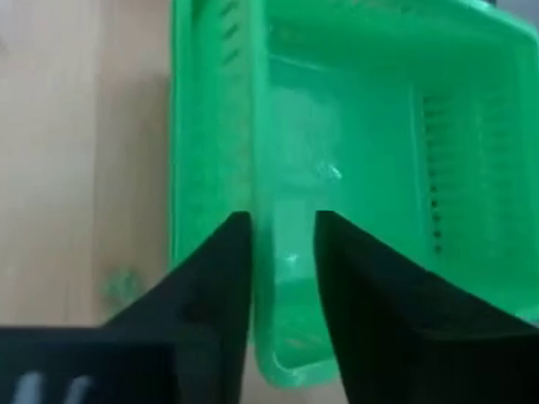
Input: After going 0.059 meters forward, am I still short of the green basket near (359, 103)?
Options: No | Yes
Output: Yes
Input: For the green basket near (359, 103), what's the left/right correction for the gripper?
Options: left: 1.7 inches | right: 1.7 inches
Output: right: 1.7 inches
